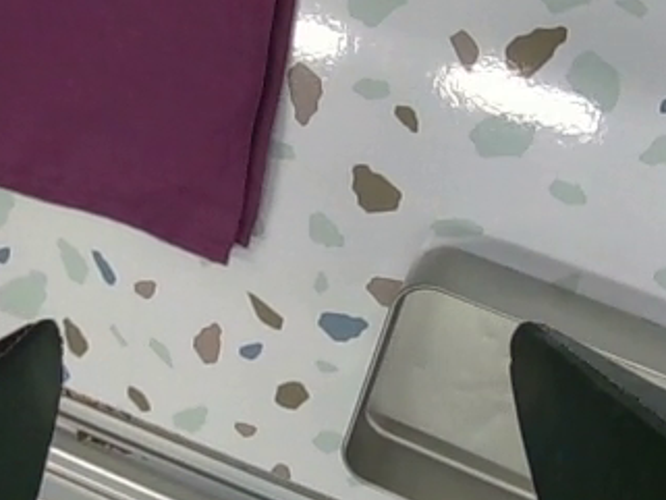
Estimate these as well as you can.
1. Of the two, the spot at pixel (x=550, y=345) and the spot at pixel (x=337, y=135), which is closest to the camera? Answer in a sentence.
Between the spot at pixel (x=337, y=135) and the spot at pixel (x=550, y=345), the nearer to the camera turns out to be the spot at pixel (x=550, y=345).
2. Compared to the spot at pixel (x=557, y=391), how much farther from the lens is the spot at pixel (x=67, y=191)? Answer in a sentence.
With the spot at pixel (x=557, y=391) set to zero depth, the spot at pixel (x=67, y=191) sits at 188 millimetres.
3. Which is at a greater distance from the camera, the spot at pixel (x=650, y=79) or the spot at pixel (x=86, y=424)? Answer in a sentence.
Between the spot at pixel (x=650, y=79) and the spot at pixel (x=86, y=424), the greater distance from the camera belongs to the spot at pixel (x=86, y=424).
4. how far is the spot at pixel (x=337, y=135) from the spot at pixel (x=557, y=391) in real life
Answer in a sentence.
The estimated distance from the spot at pixel (x=337, y=135) to the spot at pixel (x=557, y=391) is 162 millimetres.
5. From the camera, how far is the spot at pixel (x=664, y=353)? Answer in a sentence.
In this image, the depth of the spot at pixel (x=664, y=353) is roughly 253 millimetres.
